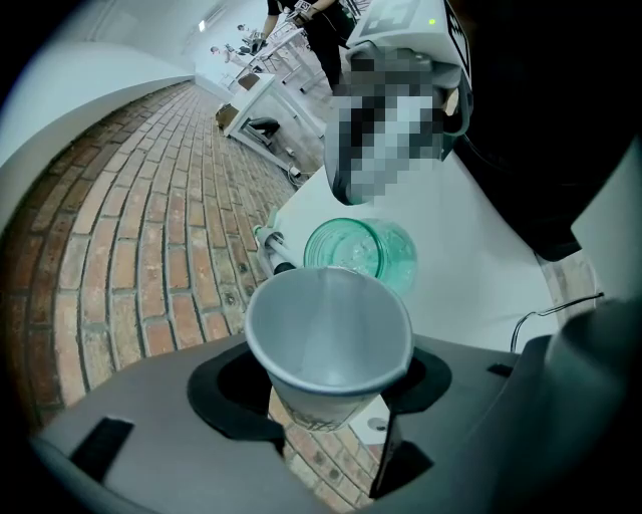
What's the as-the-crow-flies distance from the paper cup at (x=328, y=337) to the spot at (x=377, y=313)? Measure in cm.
3.5 cm
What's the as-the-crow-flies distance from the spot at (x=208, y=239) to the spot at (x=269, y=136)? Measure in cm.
223.2 cm
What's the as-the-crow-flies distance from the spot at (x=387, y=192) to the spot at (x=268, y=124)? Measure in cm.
229.0 cm
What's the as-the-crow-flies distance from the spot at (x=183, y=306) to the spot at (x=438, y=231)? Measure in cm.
53.2 cm
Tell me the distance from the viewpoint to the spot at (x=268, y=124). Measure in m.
1.632 m
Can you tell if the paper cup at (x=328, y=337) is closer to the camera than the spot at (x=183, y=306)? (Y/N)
Y
